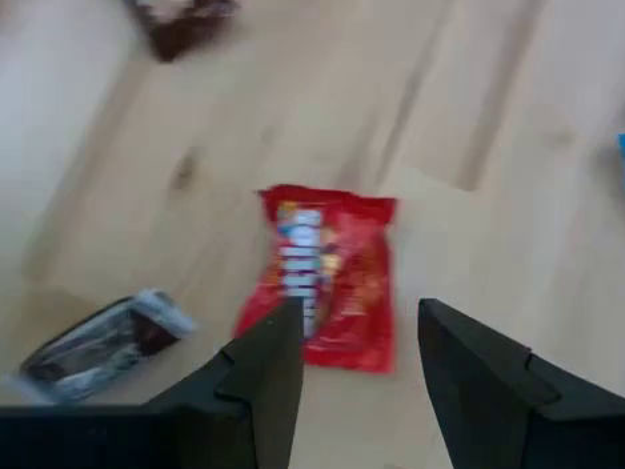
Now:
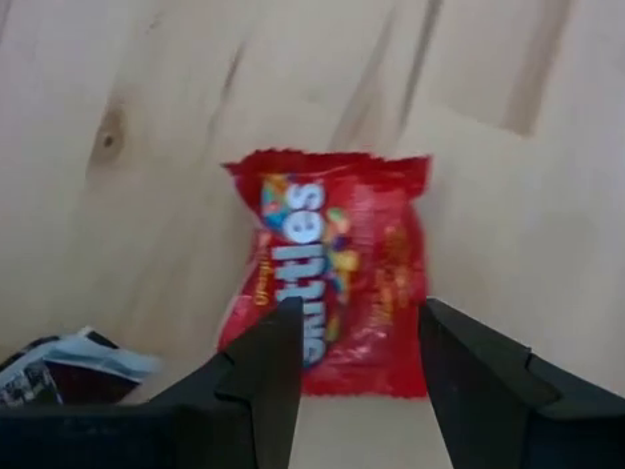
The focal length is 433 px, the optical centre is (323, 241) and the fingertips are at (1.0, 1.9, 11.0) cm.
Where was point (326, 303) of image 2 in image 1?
[318, 291]
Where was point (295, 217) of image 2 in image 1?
[299, 229]
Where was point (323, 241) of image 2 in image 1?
[317, 247]
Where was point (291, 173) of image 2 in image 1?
[300, 202]
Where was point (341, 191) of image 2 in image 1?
[332, 216]
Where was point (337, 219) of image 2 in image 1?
[328, 233]
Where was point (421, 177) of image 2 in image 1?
[389, 212]
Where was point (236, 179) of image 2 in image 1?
[263, 201]
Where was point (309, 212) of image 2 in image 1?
[309, 227]
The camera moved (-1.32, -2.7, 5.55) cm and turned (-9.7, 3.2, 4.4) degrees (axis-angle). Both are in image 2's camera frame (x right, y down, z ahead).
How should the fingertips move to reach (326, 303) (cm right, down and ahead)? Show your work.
Same point in image 1: (318, 291)
Lens distortion: small
Without the rotation = (318, 291) rotated by (9.7, -3.2, -4.4) degrees = (295, 219)
Shift in y = 219 - 303 = -84 px
Pixels from centre = 219 - 241 = -22 px
Depth = (focal length * move down - pixels from centre * move ahead) / shift = (433 * (-2.7) - (-22) * 5.55) / (-84) = (-1169.1 - (-122.1)) / (-84) = -1047 / (-84) = 12.5 cm
Right of the camera = (x - centre x) * depth / focal length = (326 - 323) * 12.5 / 433 = 0.1 cm
Down from the camera = (y - centre y) * depth / focal length = (303 - 241) * 12.5 / 433 = 1.8 cm
Offset = (right, down, depth) - fingertips = (0.1, 1.8, 12.5) - (1.0, 1.9, 11.0) = (-0.9, -0.1, 1.5) cm
Between the fingers? maybe
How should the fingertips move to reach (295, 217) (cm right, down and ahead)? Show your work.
Same point in image 1: (299, 229)
Lens distortion: small
Without the rotation = (299, 229) rotated by (9.7, -3.2, -4.4) degrees = (270, 157)
Shift in y = 157 - 217 = -60 px
Pixels from centre = 157 - 241 = -84 px
Depth = (focal length * move down - pixels from centre * move ahead) / shift = (433 * (-2.7) - (-84) * 5.55) / (-60) = (-1169.1 - (-466.2)) / (-60) = -702.9 / (-60) = 11.7 cm
Right of the camera = (x - centre x) * depth / focal length = (295 - 323) * 11.7 / 433 = -0.8 cm
Down from the camera = (y - centre y) * depth / focal length = (217 - 241) * 11.7 / 433 = -0.6 cm
Offset = (right, down, depth) - fingertips = (-0.8, -0.6, 11.7) - (1.0, 1.9, 11.0) = (-1.8, -2.5, 0.7) cm
Between the fingers? no
